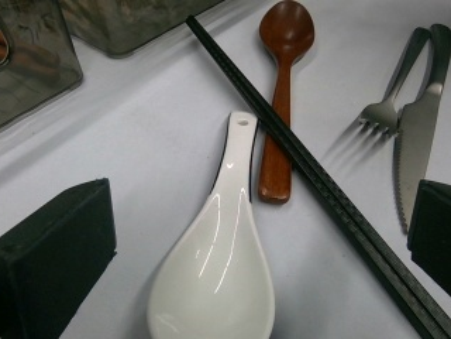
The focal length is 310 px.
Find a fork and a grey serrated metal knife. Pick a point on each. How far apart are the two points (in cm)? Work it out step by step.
Fork: at (378, 116), depth: about 19.1 cm
Grey serrated metal knife: at (419, 112), depth: about 19.7 cm
Gap across the image: about 3.0 cm
Depth gap = 19.7 - 19.1 = 0.6 cm
Straight-line distance = sqrt(gap across the image^2 + depth gap^2) = sqrt(3.0^2 + 0.6^2) = 3.1 cm
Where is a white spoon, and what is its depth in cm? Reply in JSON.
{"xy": [212, 301], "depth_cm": 10.5}
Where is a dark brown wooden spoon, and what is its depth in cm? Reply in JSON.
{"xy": [286, 28], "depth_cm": 22.4}
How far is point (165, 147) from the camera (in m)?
0.166
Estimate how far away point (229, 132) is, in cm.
16.0
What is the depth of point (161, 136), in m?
0.171
